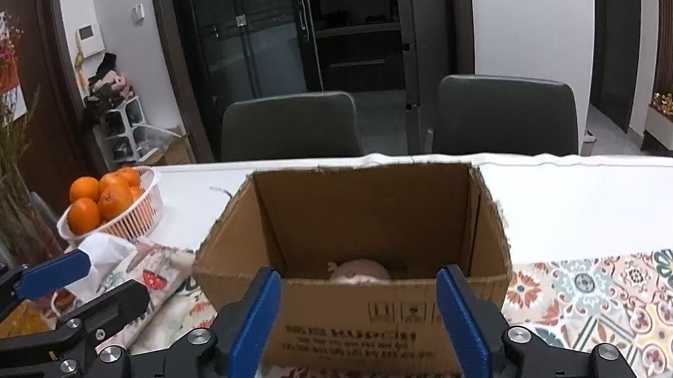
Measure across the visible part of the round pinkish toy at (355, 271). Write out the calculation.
Real size ≈ 6.4 cm
Opposite edges: (330, 272), (386, 270)
Apparent size = √((386 − 330)² + (272 − 270)²) = 56 px
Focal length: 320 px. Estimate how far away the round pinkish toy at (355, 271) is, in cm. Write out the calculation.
Depth = focal length × real size ÷ apparent size = 320 × 6.4 ÷ 56 = 36.6 cm
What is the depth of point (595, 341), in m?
0.248
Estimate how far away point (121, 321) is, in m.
0.106
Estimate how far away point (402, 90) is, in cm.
321.5
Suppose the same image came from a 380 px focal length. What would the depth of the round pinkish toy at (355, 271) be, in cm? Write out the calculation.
Depth = focal length × real size ÷ apparent size = 380 × 6.4 ÷ 56 = 43.4 cm
